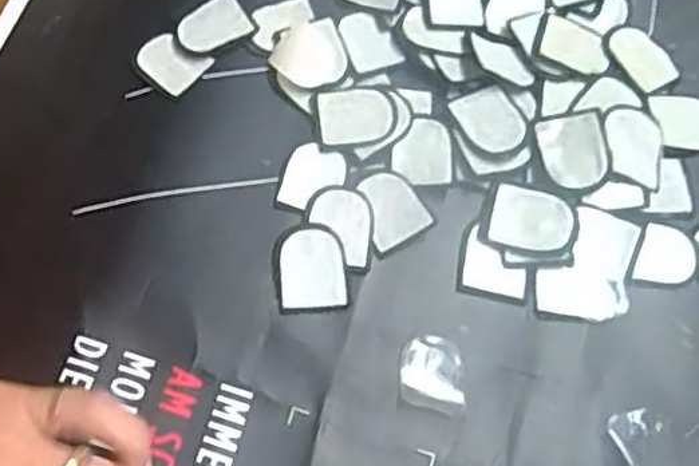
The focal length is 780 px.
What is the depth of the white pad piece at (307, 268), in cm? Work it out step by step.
Endpoints: (312, 225), (312, 310)
True span ≈ 3.3 cm
Span in the image = 310 - 225 = 85 px
Distance = focal length * true span / span in the image = 780 * 3.3 / 85 = 30.3 cm
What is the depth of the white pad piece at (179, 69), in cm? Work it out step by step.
Endpoints: (142, 45), (198, 80)
True span ≈ 2.9 cm
Span in the image = sqrt((198 - 142)^2 + (80 - 45)^2) = 66 px
Distance = focal length * true span / span in the image = 780 * 2.9 / 66 = 34.3 cm
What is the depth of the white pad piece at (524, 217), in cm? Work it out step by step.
Endpoints: (488, 210), (575, 234)
True span ≈ 3.5 cm
Span in the image = sqrt((575 - 488)^2 + (234 - 210)^2) = 90 px
Distance = focal length * true span / span in the image = 780 * 3.5 / 90 = 30.3 cm
